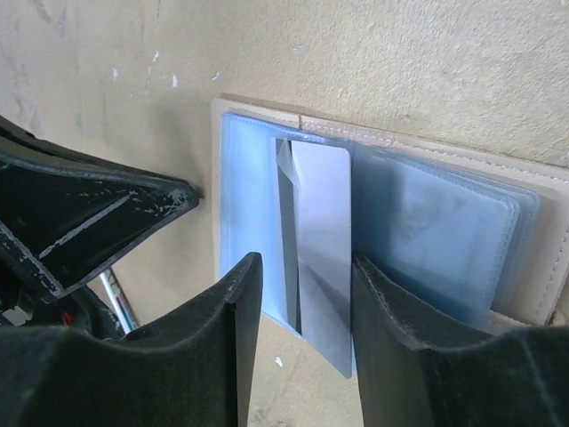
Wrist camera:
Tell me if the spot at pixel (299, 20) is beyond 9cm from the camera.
Yes.
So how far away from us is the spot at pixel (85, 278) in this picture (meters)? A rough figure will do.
0.19m.
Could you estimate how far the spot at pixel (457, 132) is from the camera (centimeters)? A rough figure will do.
12cm.
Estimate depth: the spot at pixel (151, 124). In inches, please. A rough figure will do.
10in.
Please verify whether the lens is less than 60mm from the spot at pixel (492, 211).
No.
